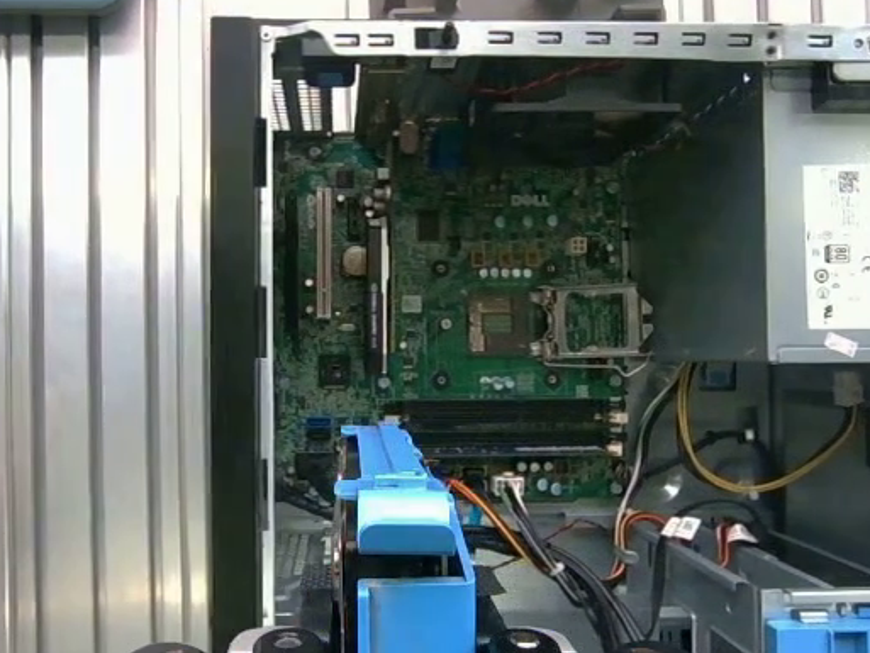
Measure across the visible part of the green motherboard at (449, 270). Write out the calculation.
Actual span ≈ 20.1 cm
Edge pixels: (437, 466), (456, 165)
Apparent span = √((456 − 437)² + (466 − 165)²) = 302 px
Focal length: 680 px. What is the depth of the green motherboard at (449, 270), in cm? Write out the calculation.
Distance from the camera = focal length × actual span ÷ apparent span = 680 × 20.1 ÷ 302 = 45.3 cm
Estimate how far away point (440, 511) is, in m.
0.127
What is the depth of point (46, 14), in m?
0.470
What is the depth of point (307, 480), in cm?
41.7
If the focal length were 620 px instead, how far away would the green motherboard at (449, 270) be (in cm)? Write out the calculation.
Distance from the camera = focal length × actual span ÷ apparent span = 620 × 20.1 ÷ 302 = 41.3 cm
